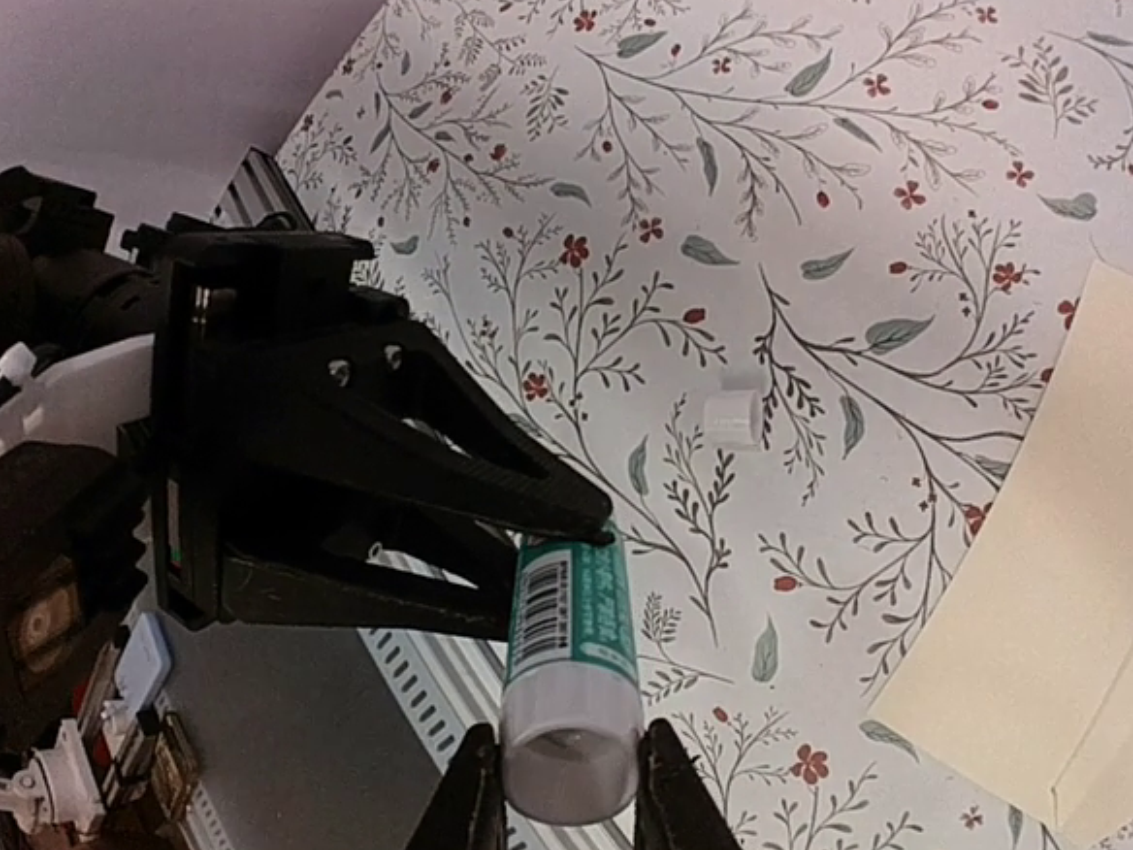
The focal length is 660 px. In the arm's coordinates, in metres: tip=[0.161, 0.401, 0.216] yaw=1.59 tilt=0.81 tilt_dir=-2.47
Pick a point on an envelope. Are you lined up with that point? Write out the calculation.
Envelope: pixel (1038, 680)
Spot straight below the gripper: (570, 748)
Offset right in the picture ≈ 0.095 m
Offset up in the picture ≈ -0.043 m (measured in the arm's xy plane; from this camera angle, the point appears above the landing spot)
Picture right, in the arm's axes = (cos(yaw), sin(yaw)) = (cos(1.59), sin(1.59)) = (-0.019, 1.000)
Picture up, in the arm's axes = (-sin(yaw), cos(yaw)) = (-1.000, -0.019)
Move = offset right × picture right + offset up × picture up = 0.095 × (-0.019, 1.000) + (-0.043) × (-1.000, -0.019) = (0.041, 0.096) m
New position = tip + move = (0.161, 0.401) + (0.041, 0.096) = (0.202, 0.497) m
Distance to move = √(0.041² + 0.096²) = 0.104 m
Lined up (within 0.02 m)? 0.104 ≥ 0.02, so no
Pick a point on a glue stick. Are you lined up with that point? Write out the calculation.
Glue stick: pixel (573, 715)
Spot straight below the gripper: (570, 748)
Offset right in the picture ≈ 0.006 m
Offset up in the picture ≈ 0.009 m
Picture right, in the arm's axes = (cos(yaw), sin(yaw)) = (cos(1.59), sin(1.59)) = (-0.019, 1.000)
Picture up, in the arm's axes = (-sin(yaw), cos(yaw)) = (-1.000, -0.019)
Move = offset right × picture right + offset up × picture up = 0.006 × (-0.019, 1.000) + 0.009 × (-1.000, -0.019) = (-0.009, 0.006) m
New position = tip + move = (0.161, 0.401) + (-0.009, 0.006) = (0.152, 0.407) m
Distance to move = √((-0.009)² + 0.006²) = 0.011 m
Lined up (within 0.02 m)? 0.011 < 0.02, so yes
